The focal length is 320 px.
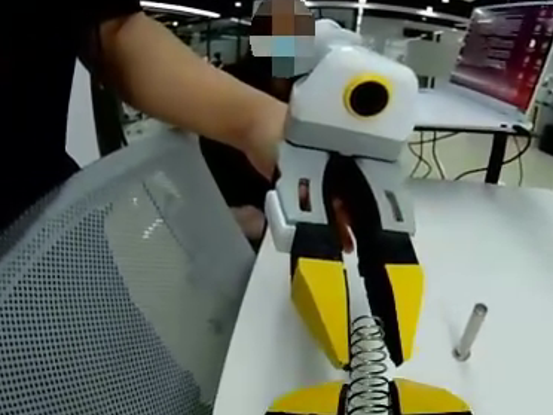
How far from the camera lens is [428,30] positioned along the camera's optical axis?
4.58 m

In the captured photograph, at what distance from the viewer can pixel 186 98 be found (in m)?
0.28

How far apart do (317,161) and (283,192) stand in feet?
0.11

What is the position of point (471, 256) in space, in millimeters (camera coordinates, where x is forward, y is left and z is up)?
(329, -236, -57)

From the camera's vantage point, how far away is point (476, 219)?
40.9 centimetres

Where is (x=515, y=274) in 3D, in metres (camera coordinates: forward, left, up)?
(0.287, -0.276, -0.074)

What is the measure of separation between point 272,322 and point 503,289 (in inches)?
9.86

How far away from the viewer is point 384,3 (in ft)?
15.66

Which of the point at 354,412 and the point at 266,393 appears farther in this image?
the point at 266,393

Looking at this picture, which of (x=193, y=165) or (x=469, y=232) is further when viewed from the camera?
(x=469, y=232)

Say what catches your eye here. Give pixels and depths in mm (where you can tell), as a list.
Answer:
- spring [370,371]: 110 mm
- mesh chair [64,342]

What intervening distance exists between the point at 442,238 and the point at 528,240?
5.62 inches

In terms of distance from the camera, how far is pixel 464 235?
14.74 inches

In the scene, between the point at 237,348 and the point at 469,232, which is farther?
the point at 469,232

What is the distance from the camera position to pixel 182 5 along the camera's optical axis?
5.14 meters

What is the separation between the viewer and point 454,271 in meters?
0.31

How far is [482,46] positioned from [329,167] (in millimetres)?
599

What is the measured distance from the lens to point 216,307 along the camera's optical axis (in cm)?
29.3
